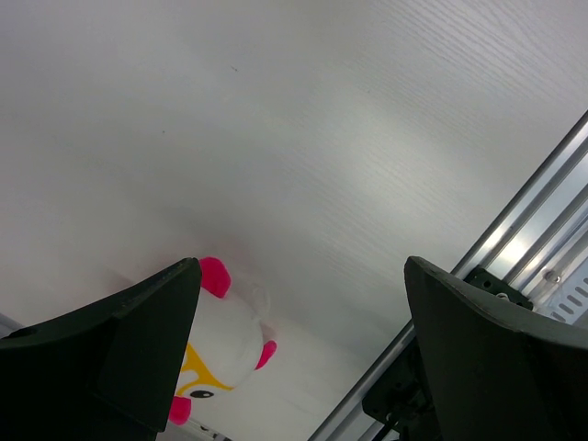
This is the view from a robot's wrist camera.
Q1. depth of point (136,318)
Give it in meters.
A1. 0.095 m.

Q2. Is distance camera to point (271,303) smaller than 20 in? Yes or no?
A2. Yes.

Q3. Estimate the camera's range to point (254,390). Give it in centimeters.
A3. 39.5 cm.

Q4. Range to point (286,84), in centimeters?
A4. 30.9 cm.

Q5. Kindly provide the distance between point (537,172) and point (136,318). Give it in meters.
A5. 0.349 m.

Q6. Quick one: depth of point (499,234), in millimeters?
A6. 337 mm.

